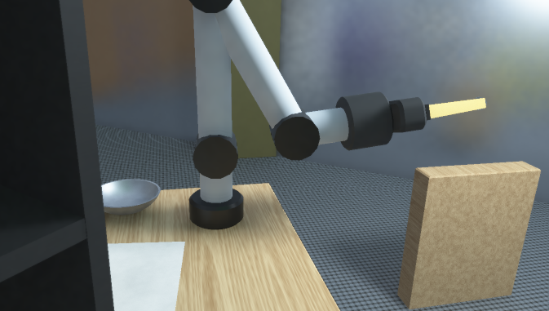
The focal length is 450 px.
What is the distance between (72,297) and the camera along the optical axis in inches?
9.64

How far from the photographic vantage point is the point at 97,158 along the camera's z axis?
21.7 centimetres

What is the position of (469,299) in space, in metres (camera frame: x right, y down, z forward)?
(0.657, 0.486, 1.511)

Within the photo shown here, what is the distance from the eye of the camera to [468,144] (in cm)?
234.4

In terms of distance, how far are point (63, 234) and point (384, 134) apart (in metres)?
0.455

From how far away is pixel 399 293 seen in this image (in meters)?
1.519

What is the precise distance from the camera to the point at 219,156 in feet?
1.927

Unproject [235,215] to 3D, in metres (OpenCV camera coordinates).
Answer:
(-0.055, 0.083, 0.623)

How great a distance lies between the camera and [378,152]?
2.551 m

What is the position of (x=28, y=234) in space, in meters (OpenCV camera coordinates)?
(-0.111, 0.036, 0.201)

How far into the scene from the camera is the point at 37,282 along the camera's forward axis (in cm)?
26.0

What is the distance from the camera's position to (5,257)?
7.34 inches

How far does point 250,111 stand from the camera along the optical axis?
266.5 centimetres

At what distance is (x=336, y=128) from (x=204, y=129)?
0.174m
